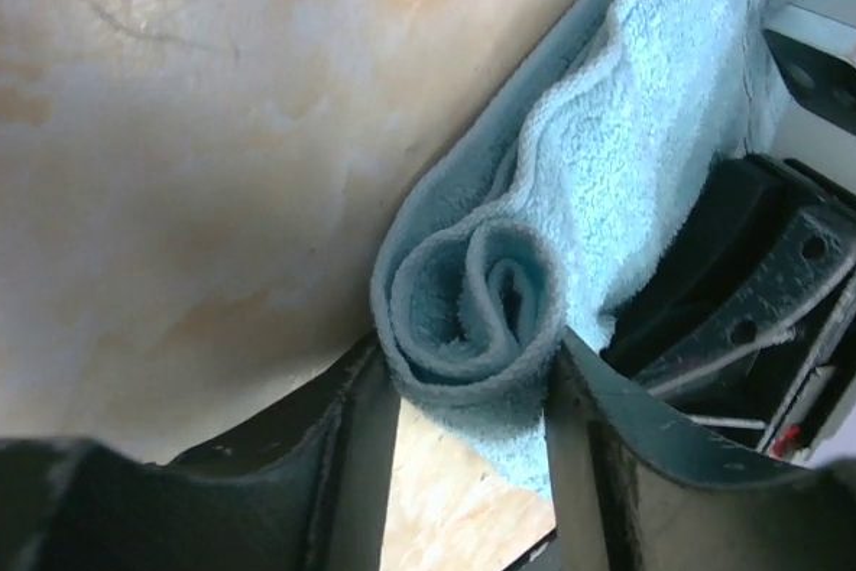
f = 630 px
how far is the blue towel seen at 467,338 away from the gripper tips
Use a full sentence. The straight-line distance between the gripper tips and the blue towel seen at 467,338 is 1.6 centimeters.
